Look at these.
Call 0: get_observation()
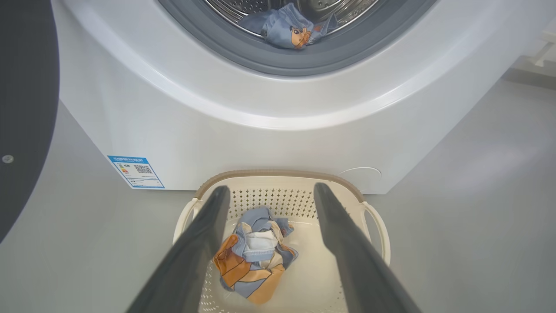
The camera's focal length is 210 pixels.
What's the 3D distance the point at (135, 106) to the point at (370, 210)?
approx. 14.7 in
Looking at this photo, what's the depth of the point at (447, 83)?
approx. 10.6 in
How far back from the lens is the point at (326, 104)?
approx. 12.2 in
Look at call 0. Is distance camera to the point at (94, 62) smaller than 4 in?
no
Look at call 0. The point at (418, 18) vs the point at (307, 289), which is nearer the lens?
the point at (418, 18)
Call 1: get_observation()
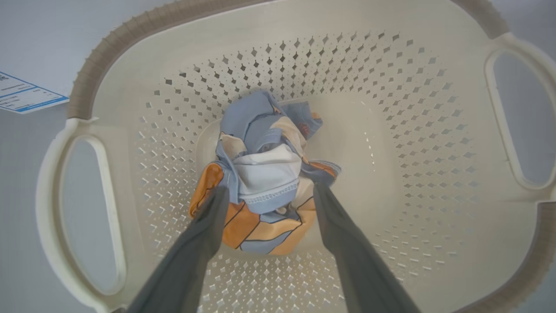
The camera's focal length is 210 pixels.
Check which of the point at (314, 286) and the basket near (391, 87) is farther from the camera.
the basket near (391, 87)
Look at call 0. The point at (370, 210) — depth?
approx. 13.3 in
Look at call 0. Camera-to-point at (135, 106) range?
approx. 10.9 in
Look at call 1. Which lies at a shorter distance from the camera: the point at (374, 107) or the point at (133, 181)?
the point at (133, 181)
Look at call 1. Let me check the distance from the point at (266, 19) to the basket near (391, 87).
approx. 6.0 in
